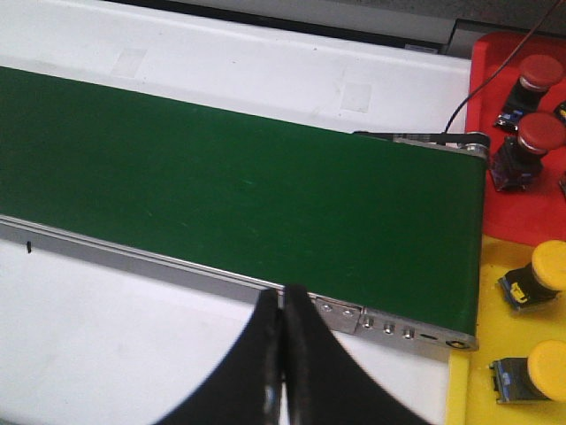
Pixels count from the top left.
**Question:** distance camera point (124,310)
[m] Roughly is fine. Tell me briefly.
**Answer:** About 0.39 m from the camera.

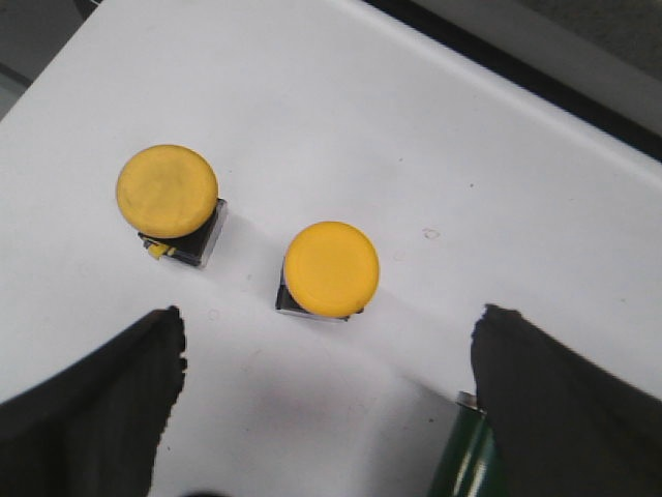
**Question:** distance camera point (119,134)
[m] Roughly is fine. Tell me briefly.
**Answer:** About 0.28 m from the camera.

